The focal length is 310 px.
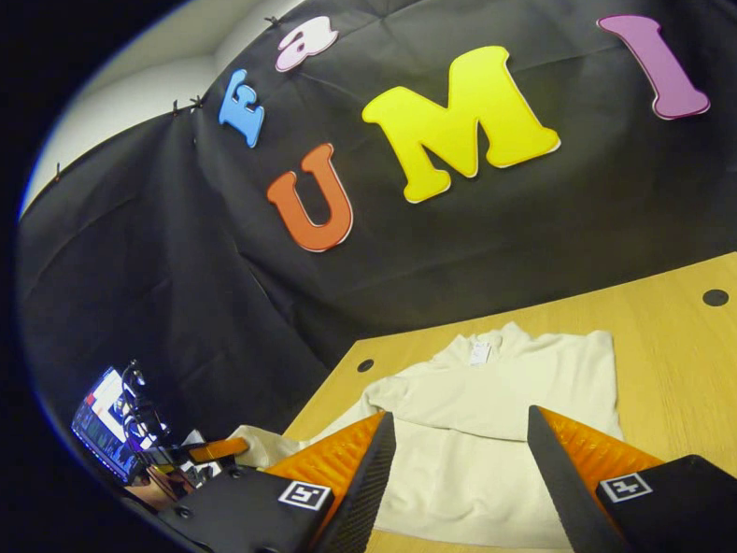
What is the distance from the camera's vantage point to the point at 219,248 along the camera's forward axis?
42.40 inches

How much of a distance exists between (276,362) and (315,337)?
197mm

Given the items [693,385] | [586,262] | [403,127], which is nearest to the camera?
[693,385]

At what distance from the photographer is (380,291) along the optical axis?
847 mm

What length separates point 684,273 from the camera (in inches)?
14.07

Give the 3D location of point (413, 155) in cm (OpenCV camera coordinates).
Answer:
(8.2, -29.8, 60.4)

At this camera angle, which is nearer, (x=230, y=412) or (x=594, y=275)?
(x=594, y=275)

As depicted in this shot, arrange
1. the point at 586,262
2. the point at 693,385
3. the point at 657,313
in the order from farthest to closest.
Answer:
1. the point at 586,262
2. the point at 657,313
3. the point at 693,385

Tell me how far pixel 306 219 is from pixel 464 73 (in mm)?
607

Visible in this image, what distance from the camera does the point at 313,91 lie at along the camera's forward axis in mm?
664

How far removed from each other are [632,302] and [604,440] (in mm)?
523

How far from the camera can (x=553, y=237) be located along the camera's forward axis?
518 millimetres

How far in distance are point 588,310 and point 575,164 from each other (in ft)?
1.099

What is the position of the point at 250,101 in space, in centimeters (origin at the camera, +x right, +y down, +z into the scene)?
(-46.4, -66.0, 81.1)

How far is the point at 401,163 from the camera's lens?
0.631m

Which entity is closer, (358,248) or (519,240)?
(519,240)

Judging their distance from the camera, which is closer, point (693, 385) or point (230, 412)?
point (693, 385)

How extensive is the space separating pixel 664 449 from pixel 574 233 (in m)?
0.483

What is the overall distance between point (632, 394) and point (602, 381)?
5.2 cm

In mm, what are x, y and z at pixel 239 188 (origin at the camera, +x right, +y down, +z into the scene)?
(-489, -351, 982)

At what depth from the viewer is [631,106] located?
0.978 feet

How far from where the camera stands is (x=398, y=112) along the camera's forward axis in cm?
57.2

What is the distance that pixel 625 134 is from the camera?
335 mm
